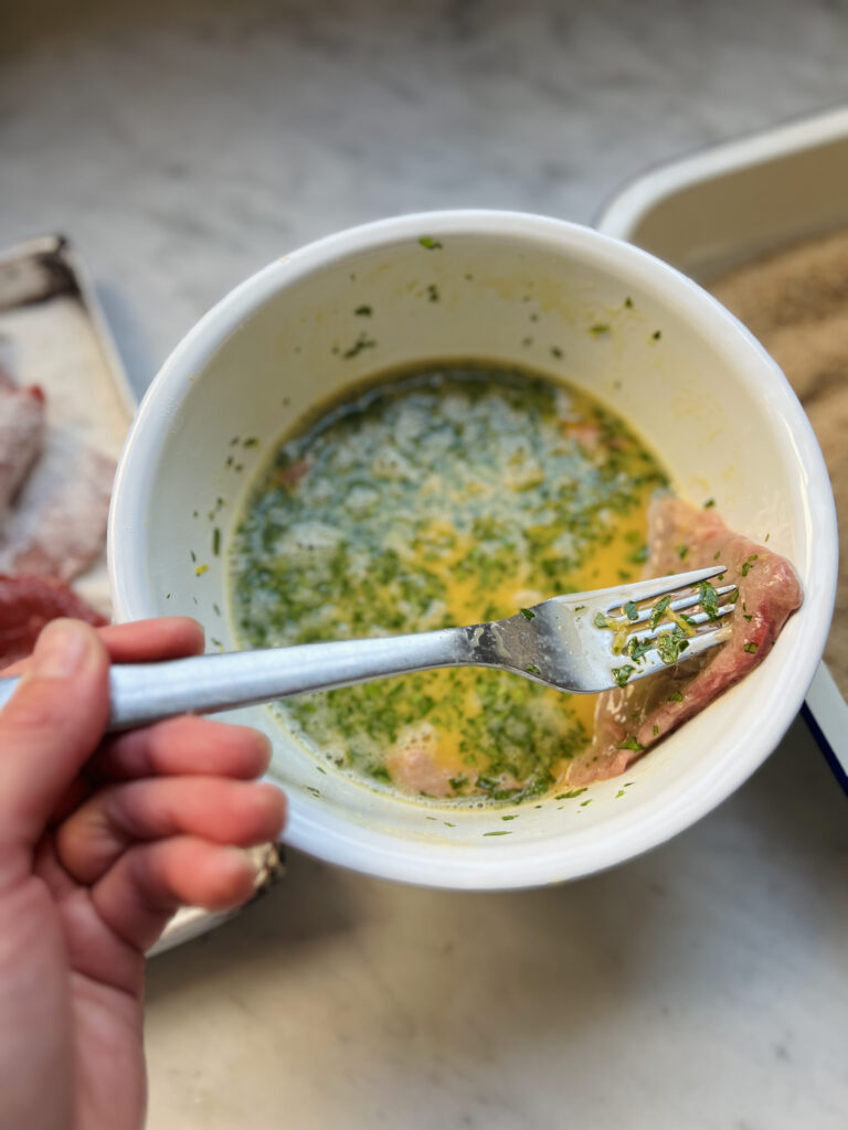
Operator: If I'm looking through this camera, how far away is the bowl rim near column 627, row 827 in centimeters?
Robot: approx. 35.4 cm
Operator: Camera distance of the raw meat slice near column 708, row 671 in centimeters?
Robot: approx. 37.6 cm
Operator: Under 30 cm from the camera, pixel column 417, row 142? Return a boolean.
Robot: false
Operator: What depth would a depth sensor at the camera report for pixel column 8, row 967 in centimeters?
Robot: approx. 31.7 cm
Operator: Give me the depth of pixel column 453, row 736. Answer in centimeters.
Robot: approx. 41.4 cm
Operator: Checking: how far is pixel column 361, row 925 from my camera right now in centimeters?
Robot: approx. 44.5 cm
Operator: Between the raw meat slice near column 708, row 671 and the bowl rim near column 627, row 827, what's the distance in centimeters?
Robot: approx. 4.6 cm
